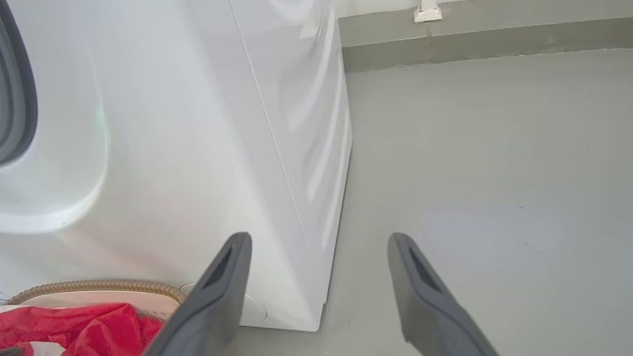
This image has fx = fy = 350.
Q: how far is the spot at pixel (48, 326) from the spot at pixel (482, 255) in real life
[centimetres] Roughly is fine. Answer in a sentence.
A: A straight line from the spot at pixel (482, 255) to the spot at pixel (48, 326) would be 53 cm long.
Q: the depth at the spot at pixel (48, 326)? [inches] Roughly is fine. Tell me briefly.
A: The depth of the spot at pixel (48, 326) is 15 in.
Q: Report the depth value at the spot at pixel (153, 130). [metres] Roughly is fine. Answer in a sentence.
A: The z-distance from the camera to the spot at pixel (153, 130) is 0.22 m.
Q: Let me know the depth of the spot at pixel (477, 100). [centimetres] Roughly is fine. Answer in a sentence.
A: In camera coordinates, the spot at pixel (477, 100) has a depth of 71 cm.
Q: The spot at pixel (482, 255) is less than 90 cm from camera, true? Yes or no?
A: Yes.
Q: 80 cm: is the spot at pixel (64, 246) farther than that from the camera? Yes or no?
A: No.
